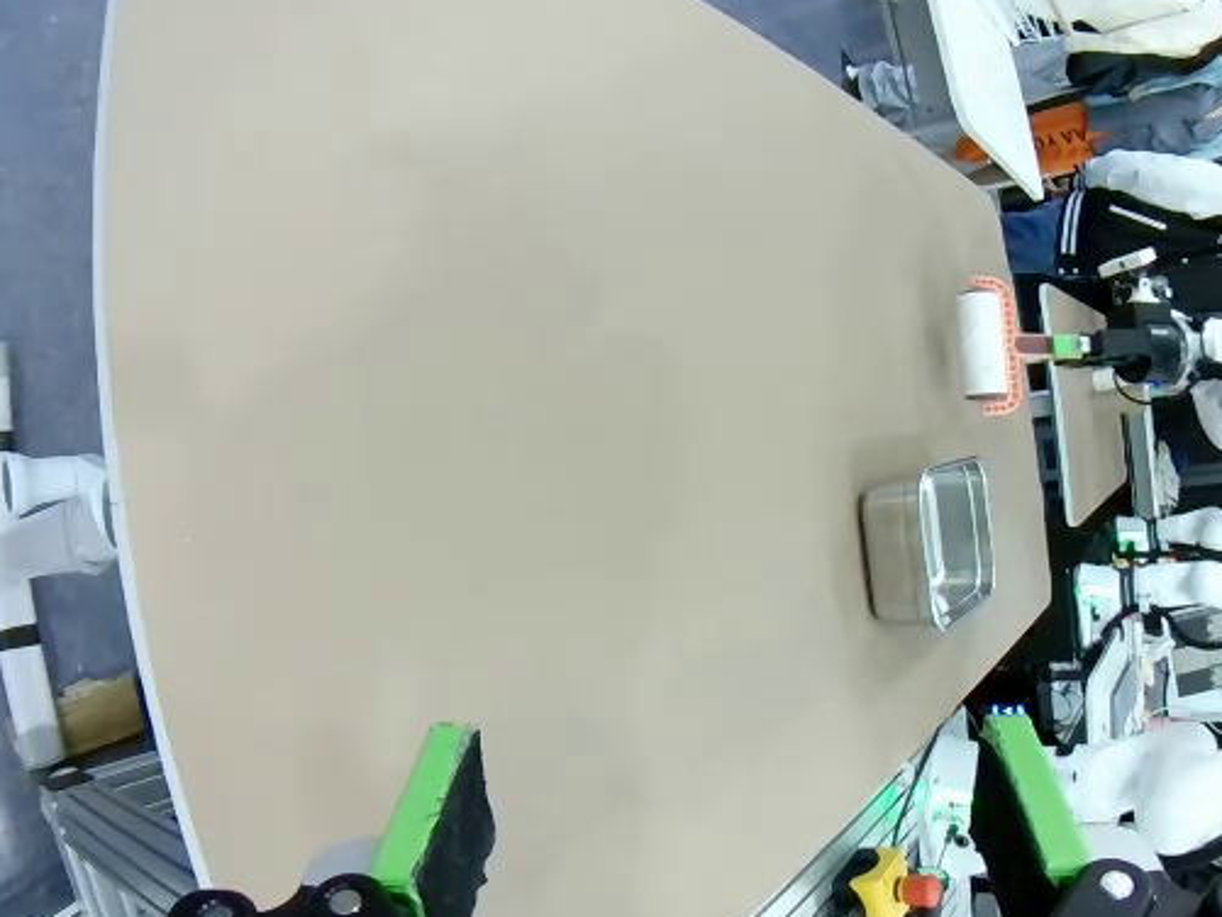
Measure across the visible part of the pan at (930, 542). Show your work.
Actual span: about 11.8 cm
Edge pixels: (919, 473), (937, 631)
Apparent span = sqrt((937 - 919)^2 + (631 - 473)^2) = 159 px
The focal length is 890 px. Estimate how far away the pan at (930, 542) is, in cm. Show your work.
Depth = focal length * actual span / apparent span = 890 * 11.8 / 159 = 66.1 cm
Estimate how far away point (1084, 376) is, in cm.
231.0
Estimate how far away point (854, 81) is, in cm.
306.4
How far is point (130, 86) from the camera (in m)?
0.230
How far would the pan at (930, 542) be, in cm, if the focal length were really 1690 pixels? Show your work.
Depth = focal length * actual span / apparent span = 1690 * 11.8 / 159 = 125.4 cm
